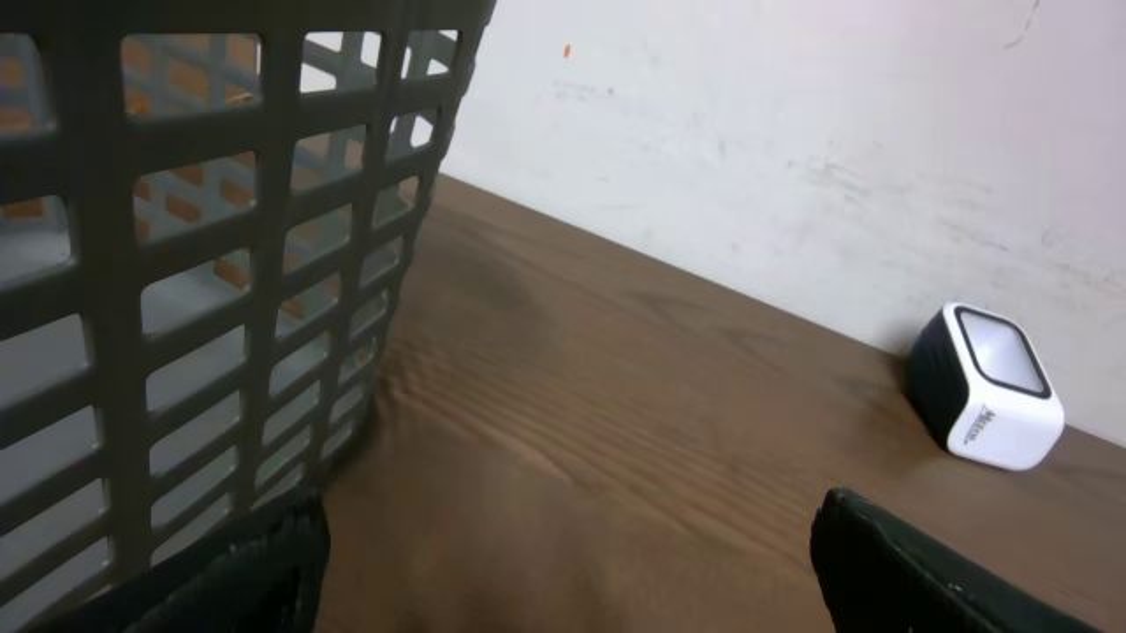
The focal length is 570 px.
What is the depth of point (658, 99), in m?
0.556
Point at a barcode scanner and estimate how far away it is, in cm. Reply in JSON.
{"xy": [989, 387], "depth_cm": 44.5}
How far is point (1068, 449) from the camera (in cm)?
53.8
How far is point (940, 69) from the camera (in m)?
0.487
